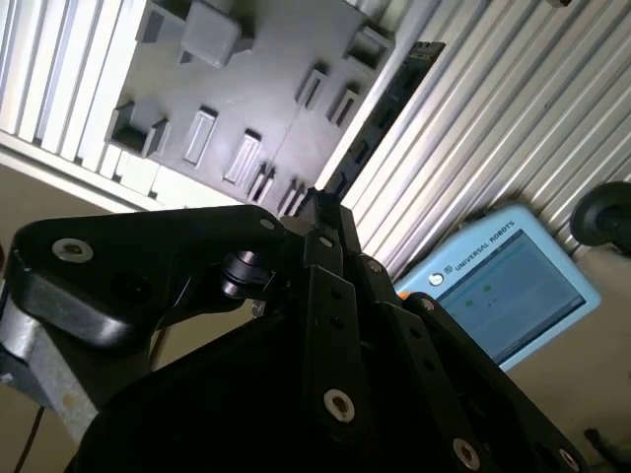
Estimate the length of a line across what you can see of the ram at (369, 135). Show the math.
Real size ≈ 7.0 cm
Edge pixels: (333, 191), (430, 43)
Apparent size = √((430 − 333)² + (191 − 43)²) = 177 px
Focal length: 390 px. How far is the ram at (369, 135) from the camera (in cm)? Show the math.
Depth = focal length × real size / apparent size = 390 × 7.0 / 177 = 15.4 cm
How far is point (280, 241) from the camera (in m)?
0.107
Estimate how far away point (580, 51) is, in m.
0.375
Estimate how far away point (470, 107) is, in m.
0.395
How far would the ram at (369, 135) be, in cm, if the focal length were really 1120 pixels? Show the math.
Depth = focal length × real size / apparent size = 1120 × 7.0 / 177 = 44.3 cm
